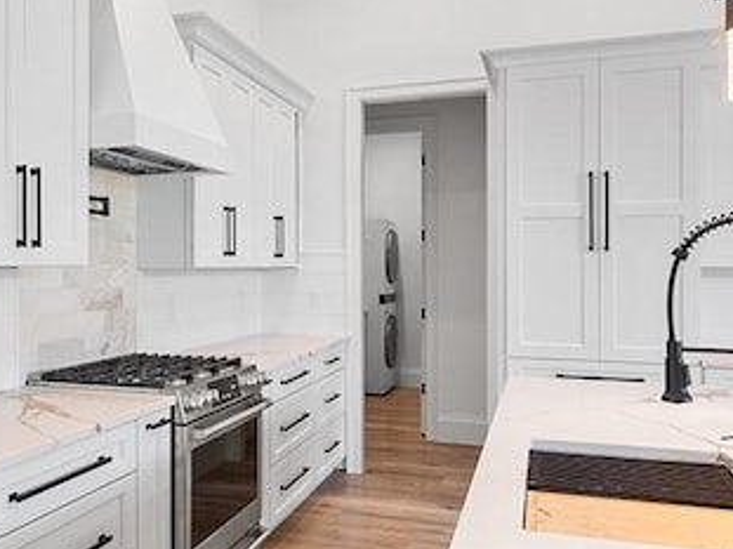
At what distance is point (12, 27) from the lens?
7.32 ft

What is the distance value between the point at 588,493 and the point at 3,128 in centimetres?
185

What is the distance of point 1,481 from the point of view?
1.70 m

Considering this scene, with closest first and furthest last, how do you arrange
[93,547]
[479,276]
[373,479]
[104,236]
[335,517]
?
[93,547], [104,236], [335,517], [373,479], [479,276]

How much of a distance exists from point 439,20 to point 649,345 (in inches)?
91.0

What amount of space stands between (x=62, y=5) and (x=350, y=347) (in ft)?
9.80

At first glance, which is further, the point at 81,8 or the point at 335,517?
the point at 335,517

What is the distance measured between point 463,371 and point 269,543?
258 cm

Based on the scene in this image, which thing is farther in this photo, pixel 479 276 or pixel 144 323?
pixel 479 276

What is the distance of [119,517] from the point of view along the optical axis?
2.22 metres

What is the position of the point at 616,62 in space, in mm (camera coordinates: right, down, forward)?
(1260, -1092, 4149)

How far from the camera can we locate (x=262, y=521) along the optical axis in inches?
133

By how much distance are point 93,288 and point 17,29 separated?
1194 mm

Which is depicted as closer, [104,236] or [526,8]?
[104,236]

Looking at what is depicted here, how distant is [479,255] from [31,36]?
4048 millimetres

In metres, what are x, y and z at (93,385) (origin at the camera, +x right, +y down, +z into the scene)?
(-0.96, 0.39, 2.59)

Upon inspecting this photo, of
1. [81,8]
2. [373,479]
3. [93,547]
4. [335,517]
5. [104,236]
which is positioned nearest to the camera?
[93,547]

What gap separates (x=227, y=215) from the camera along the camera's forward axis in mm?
3796

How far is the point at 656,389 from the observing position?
9.12 ft

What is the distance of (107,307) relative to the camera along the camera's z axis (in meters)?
3.21

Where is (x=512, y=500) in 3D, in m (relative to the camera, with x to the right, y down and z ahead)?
(0.26, 0.42, 1.46)

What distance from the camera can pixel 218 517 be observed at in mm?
2848

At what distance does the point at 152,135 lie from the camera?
266 centimetres
